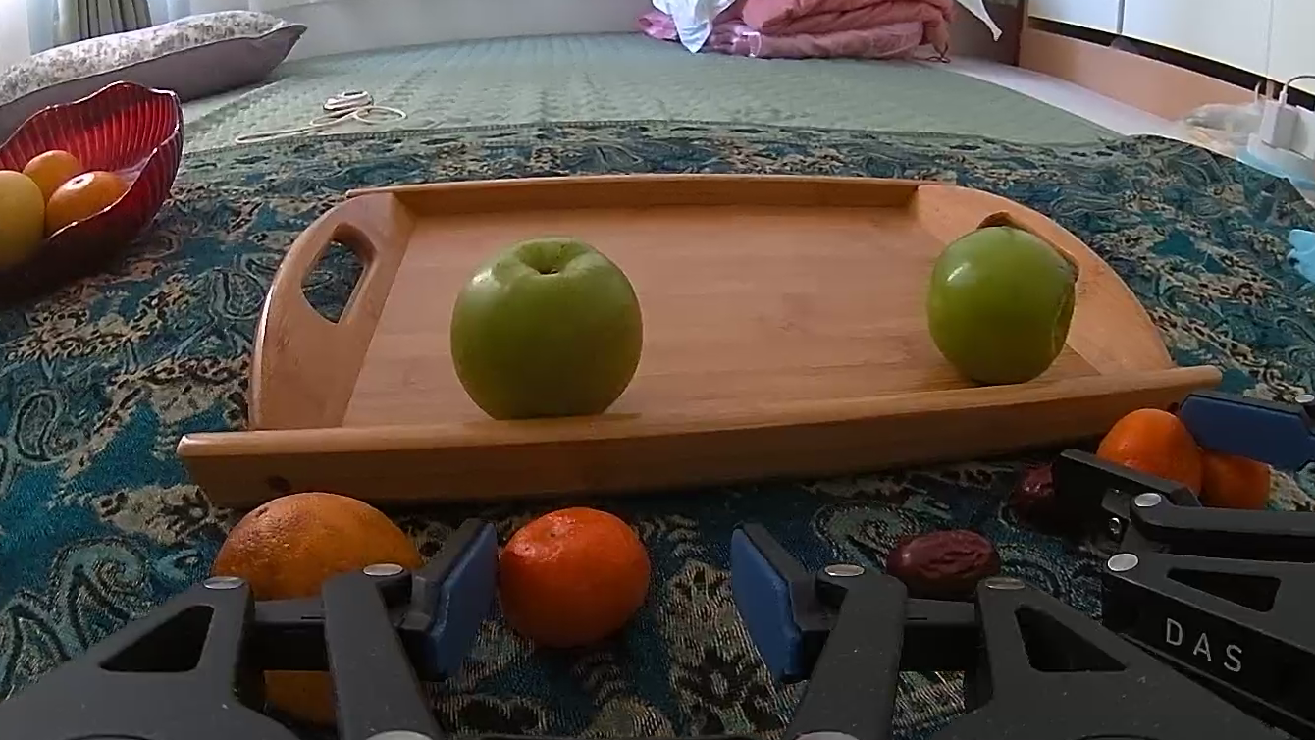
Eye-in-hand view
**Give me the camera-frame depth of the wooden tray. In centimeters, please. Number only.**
28.0

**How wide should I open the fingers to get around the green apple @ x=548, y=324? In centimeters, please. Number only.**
5.5

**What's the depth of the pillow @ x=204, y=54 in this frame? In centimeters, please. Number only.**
109.7

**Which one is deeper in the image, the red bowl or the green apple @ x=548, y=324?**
red bowl

